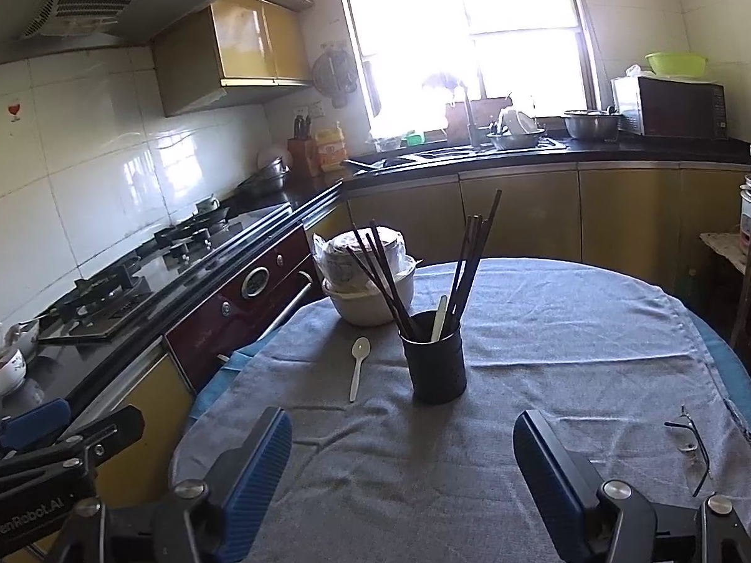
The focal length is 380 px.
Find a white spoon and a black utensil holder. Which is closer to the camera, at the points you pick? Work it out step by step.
White spoon: pixel (362, 347), depth ~ 65.1 cm
Black utensil holder: pixel (439, 375), depth ~ 48.4 cm
Comparison: 48.4 < 65.1
Closer to the camera: black utensil holder
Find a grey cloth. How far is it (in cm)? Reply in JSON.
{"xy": [404, 555], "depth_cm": 31.9}
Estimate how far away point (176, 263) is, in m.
0.79
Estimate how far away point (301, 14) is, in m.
1.49
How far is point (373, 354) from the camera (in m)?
0.64
